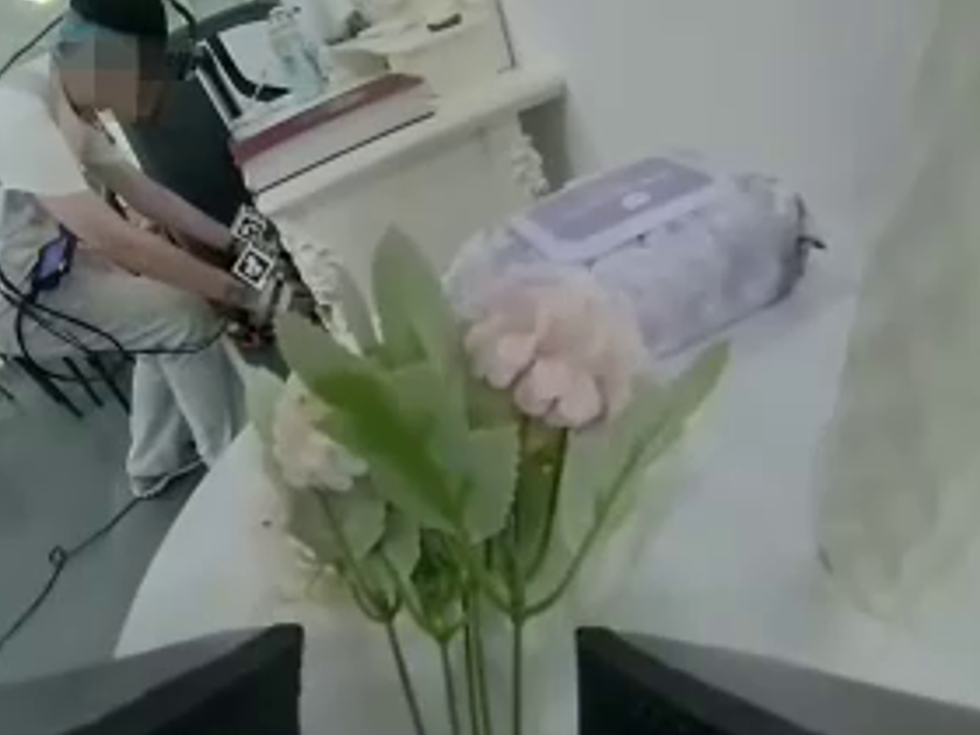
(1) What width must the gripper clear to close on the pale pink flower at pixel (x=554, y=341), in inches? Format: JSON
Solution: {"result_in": 1.5}
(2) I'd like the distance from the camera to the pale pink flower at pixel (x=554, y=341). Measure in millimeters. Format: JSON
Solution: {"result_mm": 110}
